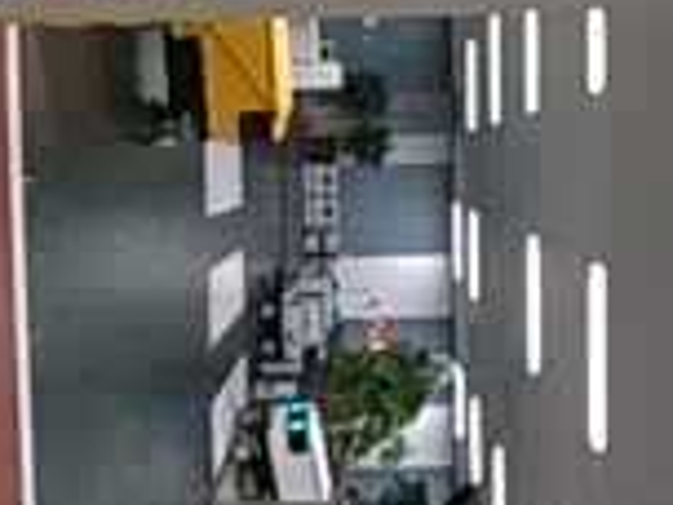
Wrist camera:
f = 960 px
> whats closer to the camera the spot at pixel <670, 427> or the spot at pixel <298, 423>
the spot at pixel <670, 427>
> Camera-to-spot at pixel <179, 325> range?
19.1 feet
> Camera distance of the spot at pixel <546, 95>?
26.8 feet
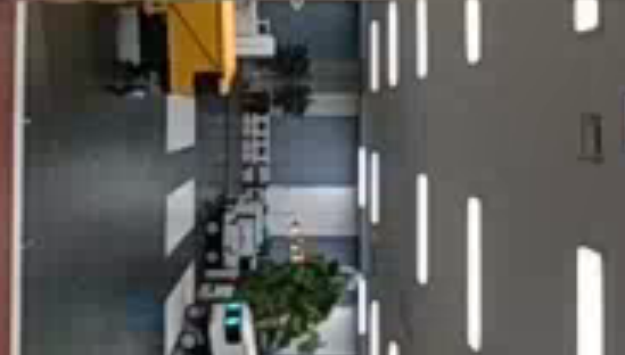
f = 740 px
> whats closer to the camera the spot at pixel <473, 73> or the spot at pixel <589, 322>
the spot at pixel <589, 322>
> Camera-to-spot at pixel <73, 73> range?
12.5 feet
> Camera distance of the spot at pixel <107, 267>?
15.3 feet
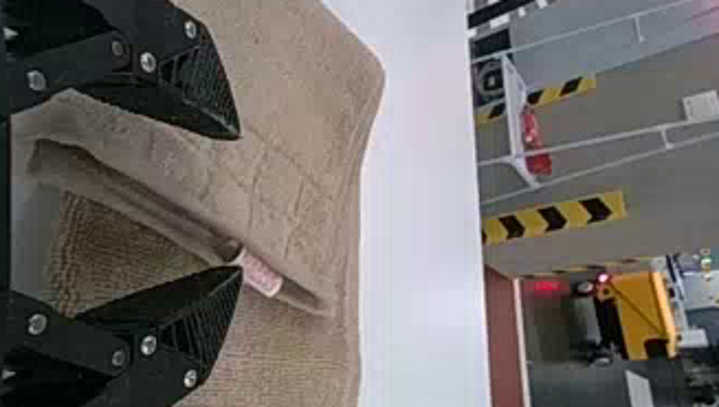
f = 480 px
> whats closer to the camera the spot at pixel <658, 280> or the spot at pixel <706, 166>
the spot at pixel <706, 166>
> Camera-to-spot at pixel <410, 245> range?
1.2 feet
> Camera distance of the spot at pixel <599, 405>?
13.7 feet
